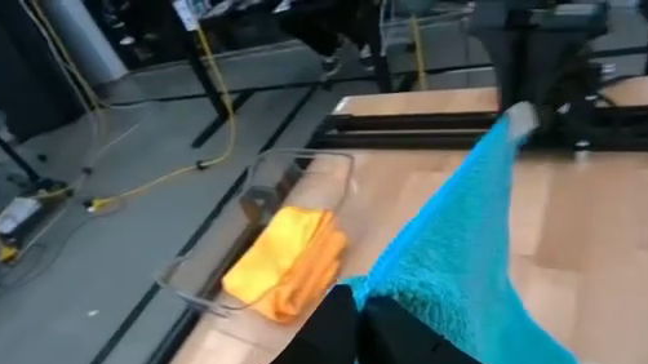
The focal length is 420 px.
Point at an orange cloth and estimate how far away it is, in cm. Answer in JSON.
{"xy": [283, 275], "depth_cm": 51.9}
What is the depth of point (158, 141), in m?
3.494
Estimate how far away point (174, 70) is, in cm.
479.1
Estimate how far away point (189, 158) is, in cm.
307.7
